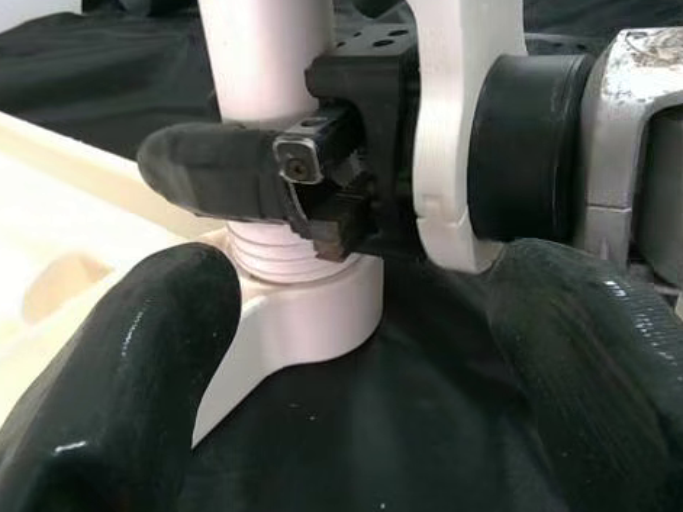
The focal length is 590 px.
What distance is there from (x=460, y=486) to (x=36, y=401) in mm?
126

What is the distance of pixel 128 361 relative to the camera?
0.214ft

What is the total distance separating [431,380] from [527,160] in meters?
0.089

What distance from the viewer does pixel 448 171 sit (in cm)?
12.9

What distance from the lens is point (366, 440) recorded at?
17.6 cm

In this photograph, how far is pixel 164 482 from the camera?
66 mm

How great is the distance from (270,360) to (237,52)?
99 mm

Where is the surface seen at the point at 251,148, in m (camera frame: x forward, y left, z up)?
(0.149, 0.023, 0.027)

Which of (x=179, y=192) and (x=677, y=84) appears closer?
(x=677, y=84)

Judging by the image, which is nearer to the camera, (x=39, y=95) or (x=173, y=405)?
(x=173, y=405)

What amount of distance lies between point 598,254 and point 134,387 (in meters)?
0.101

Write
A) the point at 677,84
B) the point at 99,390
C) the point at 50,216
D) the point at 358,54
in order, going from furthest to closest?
the point at 50,216
the point at 358,54
the point at 677,84
the point at 99,390

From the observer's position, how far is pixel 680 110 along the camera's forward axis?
109 mm

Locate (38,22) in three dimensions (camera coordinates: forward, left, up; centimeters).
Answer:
(55.7, 29.6, 22.8)

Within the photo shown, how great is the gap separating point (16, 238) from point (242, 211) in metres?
0.120

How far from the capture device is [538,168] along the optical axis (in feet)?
0.406

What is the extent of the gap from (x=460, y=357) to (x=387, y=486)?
0.051 metres

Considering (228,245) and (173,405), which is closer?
(173,405)

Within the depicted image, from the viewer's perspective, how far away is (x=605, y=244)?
126mm

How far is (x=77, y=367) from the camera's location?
64 mm

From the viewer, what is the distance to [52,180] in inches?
10.39

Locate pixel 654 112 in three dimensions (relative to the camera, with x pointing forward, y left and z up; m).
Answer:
(0.111, -0.057, 0.026)

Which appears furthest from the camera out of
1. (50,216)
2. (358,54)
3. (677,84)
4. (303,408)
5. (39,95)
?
(39,95)
